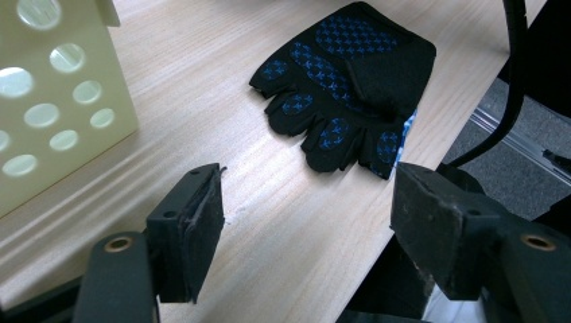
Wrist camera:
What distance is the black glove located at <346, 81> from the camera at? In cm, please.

17.0

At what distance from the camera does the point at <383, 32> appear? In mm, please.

196

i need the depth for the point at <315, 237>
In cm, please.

12.9

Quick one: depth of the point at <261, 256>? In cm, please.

12.1

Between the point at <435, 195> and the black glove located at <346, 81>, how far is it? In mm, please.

110

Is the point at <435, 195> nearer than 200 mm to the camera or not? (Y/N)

Y

